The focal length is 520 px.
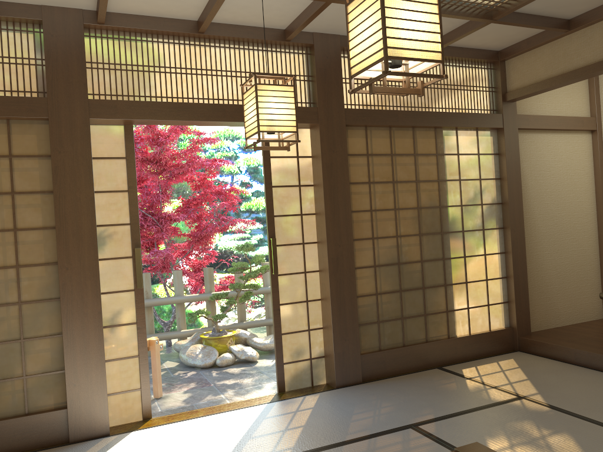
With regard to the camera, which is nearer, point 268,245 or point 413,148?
point 268,245

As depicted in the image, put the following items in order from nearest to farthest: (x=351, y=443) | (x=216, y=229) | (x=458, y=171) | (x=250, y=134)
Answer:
(x=250, y=134) < (x=351, y=443) < (x=458, y=171) < (x=216, y=229)

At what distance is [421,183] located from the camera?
489 cm

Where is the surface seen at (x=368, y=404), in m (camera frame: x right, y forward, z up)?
(0.51, 3.93, -1.34)

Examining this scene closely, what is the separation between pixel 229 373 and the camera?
17.8 ft

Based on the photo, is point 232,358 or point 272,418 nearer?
point 272,418

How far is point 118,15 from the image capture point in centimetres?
376

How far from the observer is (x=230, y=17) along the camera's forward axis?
13.1 ft

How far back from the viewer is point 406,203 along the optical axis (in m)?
4.82

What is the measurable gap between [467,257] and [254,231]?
6.22 m

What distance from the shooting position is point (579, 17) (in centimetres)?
438

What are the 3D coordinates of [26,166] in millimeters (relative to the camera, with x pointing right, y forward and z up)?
(-1882, 3577, 405)

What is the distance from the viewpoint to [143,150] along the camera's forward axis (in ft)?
20.5

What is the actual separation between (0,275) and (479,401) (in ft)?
11.4

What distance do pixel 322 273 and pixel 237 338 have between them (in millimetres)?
2338

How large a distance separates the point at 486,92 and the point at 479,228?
138 centimetres

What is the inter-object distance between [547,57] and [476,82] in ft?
2.19

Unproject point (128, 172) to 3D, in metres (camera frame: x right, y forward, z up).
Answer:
(-1.31, 3.94, 0.41)

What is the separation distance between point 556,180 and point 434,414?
3192 mm

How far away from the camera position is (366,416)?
3690mm

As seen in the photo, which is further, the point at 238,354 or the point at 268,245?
the point at 238,354

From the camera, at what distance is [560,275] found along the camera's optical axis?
5567 millimetres

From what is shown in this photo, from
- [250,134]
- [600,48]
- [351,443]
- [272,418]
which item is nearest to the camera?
[250,134]
